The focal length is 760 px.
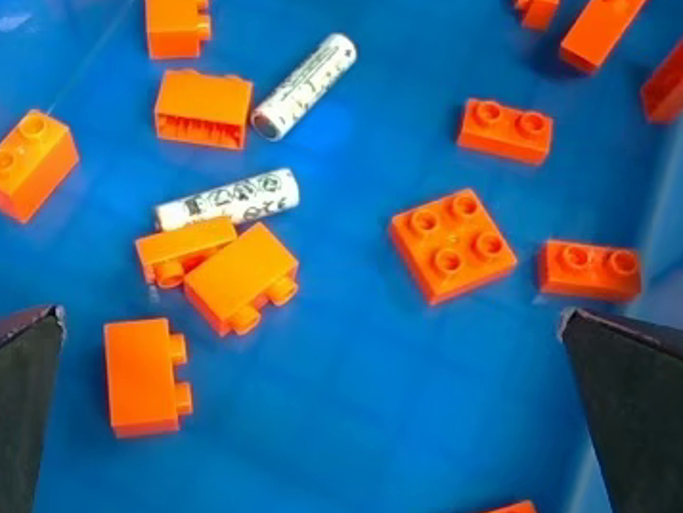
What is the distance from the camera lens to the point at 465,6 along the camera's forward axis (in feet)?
0.98

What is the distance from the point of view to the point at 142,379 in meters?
0.20

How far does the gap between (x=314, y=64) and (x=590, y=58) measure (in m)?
0.09

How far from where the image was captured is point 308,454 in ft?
0.69

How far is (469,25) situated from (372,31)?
3.7 cm

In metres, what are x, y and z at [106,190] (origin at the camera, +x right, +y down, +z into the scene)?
(-0.076, -0.021, 0.240)

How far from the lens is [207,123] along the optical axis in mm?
250

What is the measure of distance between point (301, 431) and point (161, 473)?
41 millimetres

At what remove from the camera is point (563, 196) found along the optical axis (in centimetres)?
26.3

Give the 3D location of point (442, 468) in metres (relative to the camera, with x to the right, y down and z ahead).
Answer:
(0.028, 0.060, 0.215)

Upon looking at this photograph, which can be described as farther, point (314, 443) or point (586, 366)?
point (314, 443)

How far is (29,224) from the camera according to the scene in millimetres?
230

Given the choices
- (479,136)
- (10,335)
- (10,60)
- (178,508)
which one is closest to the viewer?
(10,335)

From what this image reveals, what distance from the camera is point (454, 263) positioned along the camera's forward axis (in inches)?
9.32

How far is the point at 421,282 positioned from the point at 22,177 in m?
0.13

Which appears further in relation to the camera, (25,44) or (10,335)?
(25,44)

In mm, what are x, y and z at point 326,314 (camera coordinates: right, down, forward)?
(-5, 18, 231)

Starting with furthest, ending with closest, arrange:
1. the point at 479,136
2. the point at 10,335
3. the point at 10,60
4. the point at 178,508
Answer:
the point at 479,136
the point at 10,60
the point at 178,508
the point at 10,335

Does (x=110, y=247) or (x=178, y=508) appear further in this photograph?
(x=110, y=247)

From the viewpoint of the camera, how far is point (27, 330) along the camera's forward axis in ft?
0.27

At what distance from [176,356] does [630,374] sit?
0.481 feet

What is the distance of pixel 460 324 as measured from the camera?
23.6 centimetres

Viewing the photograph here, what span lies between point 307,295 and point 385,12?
12.2 centimetres
